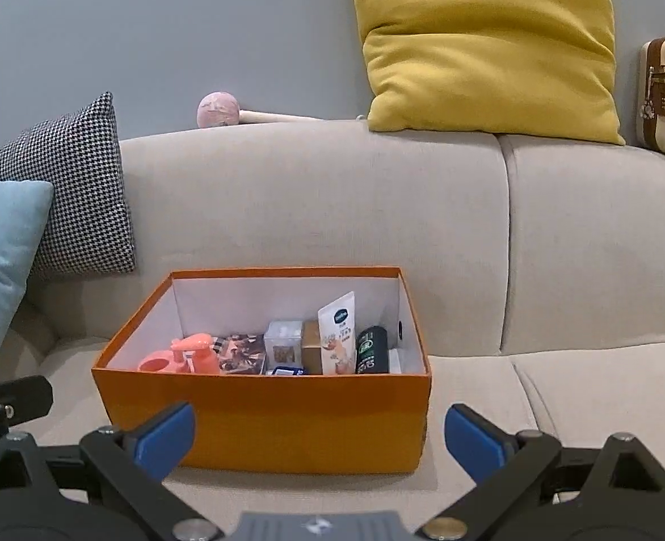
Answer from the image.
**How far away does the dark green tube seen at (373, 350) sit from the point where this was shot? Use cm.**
47.4 centimetres.

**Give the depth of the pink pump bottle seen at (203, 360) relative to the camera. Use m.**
0.388 metres.

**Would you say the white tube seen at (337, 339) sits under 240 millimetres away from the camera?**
No.

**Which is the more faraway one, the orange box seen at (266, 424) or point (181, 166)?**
Point (181, 166).

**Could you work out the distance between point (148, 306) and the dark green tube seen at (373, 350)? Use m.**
0.254 metres.

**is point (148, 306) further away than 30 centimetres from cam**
Yes.

